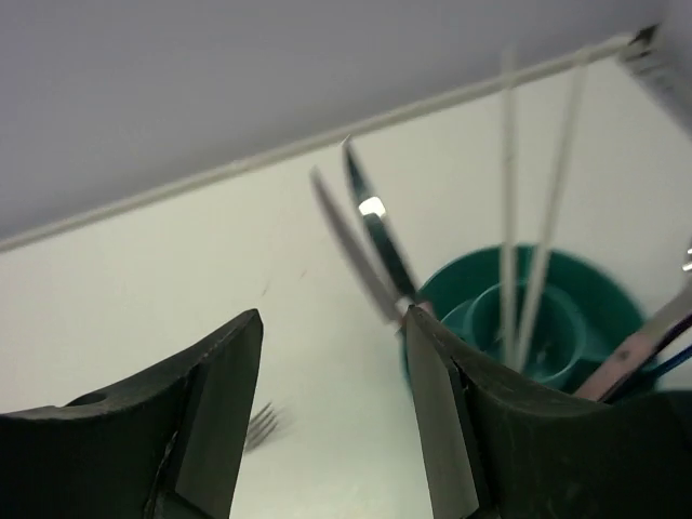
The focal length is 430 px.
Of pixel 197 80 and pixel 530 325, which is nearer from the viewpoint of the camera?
pixel 530 325

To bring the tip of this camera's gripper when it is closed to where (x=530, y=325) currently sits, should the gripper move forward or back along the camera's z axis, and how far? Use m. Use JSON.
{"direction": "forward", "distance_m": 0.120}

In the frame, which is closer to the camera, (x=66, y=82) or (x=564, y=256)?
(x=564, y=256)

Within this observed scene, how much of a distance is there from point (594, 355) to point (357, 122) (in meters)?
0.423

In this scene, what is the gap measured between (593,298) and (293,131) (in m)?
0.433

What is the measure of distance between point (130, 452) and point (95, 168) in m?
0.643

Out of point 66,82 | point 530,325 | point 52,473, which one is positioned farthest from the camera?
point 66,82

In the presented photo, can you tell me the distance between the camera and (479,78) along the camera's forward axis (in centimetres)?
54.0

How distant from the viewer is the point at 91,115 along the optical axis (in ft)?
1.726

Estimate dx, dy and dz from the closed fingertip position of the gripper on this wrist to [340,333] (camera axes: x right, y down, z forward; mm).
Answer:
(-2, 47, 251)

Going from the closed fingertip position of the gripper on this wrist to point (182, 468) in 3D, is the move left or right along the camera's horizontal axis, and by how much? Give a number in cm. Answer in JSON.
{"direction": "left", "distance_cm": 2.6}

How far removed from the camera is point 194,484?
0.085 meters

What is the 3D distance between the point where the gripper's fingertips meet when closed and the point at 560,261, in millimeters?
190

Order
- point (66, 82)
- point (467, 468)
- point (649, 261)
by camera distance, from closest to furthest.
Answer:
point (467, 468), point (649, 261), point (66, 82)

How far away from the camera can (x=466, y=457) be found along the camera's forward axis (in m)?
0.076

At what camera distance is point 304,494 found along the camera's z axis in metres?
0.332

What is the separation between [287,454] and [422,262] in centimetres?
21.2

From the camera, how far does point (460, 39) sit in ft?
1.623

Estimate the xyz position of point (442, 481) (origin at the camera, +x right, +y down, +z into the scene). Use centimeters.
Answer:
(2.1, 5.0, 9.6)

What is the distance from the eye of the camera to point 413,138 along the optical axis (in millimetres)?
515

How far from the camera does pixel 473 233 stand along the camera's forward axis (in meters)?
0.420

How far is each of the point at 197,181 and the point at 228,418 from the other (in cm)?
53.7

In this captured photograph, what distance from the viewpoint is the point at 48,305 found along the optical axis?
533 mm

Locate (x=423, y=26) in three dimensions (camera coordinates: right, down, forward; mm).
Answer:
(85, -267, 479)

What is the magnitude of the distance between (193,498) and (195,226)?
1.601 feet

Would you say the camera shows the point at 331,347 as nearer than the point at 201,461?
No

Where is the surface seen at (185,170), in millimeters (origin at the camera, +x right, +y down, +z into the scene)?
(-234, -133, 613)
